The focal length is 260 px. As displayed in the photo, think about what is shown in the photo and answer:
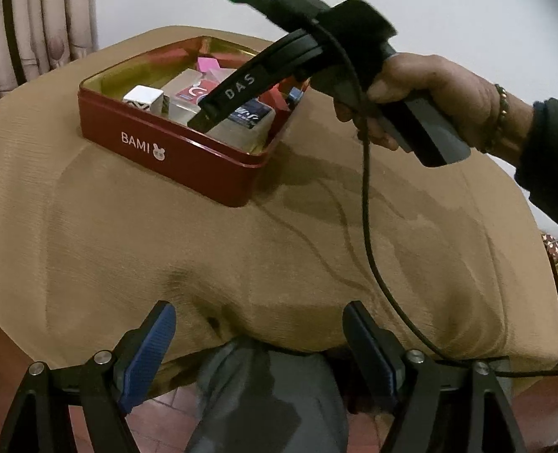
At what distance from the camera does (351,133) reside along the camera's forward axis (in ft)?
1.066

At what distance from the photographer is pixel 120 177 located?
0.169m

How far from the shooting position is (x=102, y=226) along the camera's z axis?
5.82 inches

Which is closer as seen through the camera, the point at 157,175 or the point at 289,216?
the point at 157,175

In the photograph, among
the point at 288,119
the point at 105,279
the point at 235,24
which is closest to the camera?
the point at 105,279

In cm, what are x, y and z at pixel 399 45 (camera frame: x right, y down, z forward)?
(29.3, -42.8, 44.6)

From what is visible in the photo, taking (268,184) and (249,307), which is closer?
(249,307)

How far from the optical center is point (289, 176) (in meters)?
0.238

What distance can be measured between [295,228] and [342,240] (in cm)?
4.2

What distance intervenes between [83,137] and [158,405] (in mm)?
687

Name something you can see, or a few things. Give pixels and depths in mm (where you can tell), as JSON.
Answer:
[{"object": "tan tablecloth", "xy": [178, 252], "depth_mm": 158}, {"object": "black cable", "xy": [366, 212]}, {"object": "curtain", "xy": [39, 15]}, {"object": "red BAMI tin", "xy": [178, 156], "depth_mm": 166}]

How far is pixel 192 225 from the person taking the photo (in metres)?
0.173

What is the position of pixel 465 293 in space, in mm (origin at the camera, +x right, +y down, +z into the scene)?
(207, 71, 222)

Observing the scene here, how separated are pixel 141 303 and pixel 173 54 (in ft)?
0.969

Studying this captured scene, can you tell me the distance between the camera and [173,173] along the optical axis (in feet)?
0.588

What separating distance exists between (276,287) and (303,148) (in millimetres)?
164

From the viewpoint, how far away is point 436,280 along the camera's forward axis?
21.9cm

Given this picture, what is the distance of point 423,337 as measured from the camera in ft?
0.564
